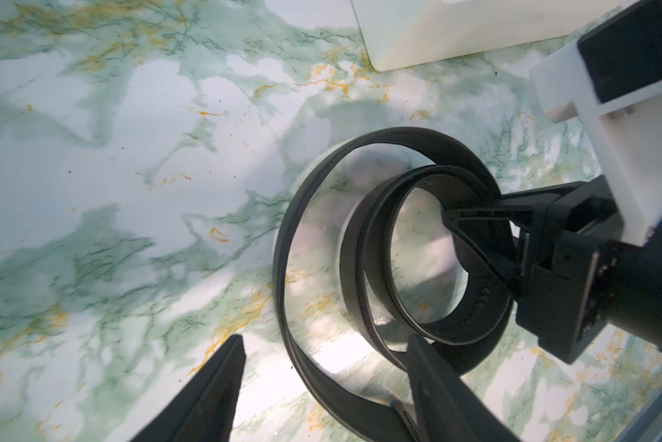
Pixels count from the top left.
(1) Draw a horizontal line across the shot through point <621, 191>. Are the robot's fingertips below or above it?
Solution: Below.
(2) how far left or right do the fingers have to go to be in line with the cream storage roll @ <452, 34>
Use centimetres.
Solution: Right 9.7 cm.
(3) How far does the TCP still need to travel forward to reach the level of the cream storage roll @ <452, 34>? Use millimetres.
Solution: 155 mm.
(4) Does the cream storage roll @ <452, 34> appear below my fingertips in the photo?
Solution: No.
